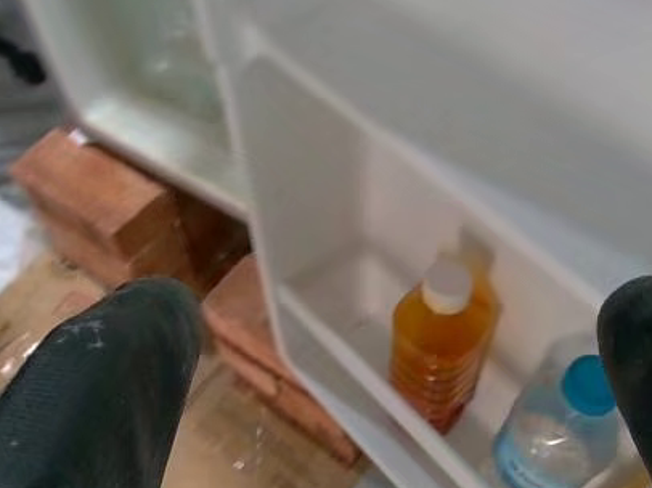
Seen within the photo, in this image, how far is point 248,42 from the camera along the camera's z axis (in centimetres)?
33.3

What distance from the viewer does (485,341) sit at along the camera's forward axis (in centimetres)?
43.5

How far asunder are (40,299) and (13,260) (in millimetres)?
107

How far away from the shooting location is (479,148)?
269 mm

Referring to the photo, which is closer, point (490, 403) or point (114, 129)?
point (490, 403)

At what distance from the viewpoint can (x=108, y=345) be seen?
74 millimetres

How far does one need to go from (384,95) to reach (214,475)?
651mm

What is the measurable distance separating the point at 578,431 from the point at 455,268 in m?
0.121

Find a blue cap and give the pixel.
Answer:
[586,387]

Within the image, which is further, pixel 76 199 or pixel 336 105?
pixel 76 199

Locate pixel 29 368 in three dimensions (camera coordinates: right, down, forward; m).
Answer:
(-0.031, 0.013, 0.070)

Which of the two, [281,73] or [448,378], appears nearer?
[281,73]

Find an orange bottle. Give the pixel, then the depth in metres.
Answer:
(444,345), 0.414 metres

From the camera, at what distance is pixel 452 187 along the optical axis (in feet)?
0.864

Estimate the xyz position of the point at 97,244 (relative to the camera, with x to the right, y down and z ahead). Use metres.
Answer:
(-0.295, 0.002, 0.866)

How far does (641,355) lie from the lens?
0.283ft

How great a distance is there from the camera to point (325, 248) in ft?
1.634

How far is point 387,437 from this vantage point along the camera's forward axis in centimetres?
54.4

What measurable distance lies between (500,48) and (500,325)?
0.218 m
